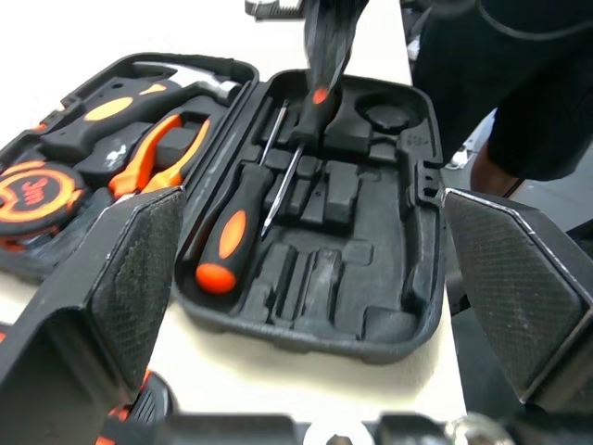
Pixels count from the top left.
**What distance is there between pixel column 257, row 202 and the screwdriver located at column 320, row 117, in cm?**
8.6cm

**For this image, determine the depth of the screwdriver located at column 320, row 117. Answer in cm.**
27.2cm

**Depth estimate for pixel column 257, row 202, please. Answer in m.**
0.237m

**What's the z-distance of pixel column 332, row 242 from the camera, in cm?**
23.8cm

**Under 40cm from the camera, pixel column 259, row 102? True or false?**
True

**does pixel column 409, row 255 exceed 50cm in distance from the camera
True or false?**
False

